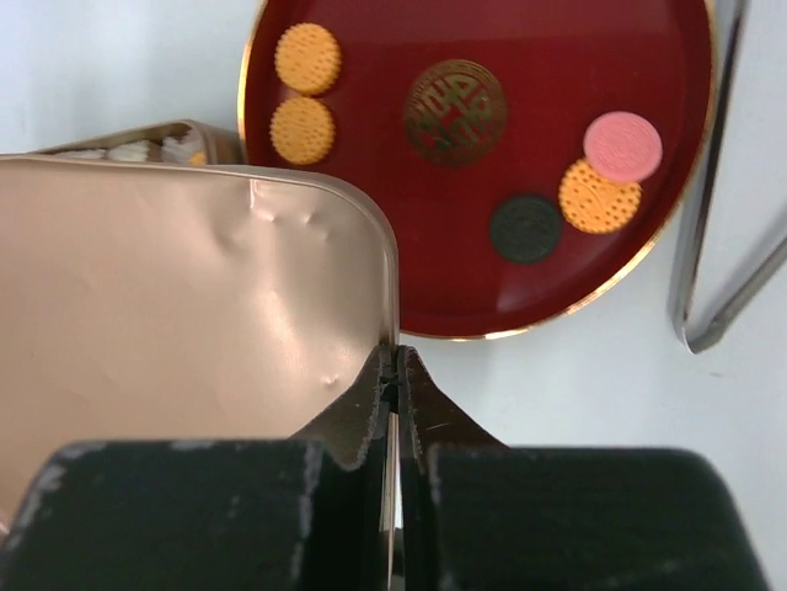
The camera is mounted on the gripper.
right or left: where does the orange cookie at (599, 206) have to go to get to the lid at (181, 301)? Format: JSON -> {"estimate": "left"}
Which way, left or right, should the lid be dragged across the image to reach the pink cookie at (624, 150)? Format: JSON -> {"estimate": "right"}
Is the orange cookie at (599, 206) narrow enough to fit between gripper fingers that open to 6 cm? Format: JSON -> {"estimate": true}
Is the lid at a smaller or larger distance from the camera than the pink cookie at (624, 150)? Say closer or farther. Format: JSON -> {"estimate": "closer"}
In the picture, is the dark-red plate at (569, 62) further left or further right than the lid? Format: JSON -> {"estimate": "right"}
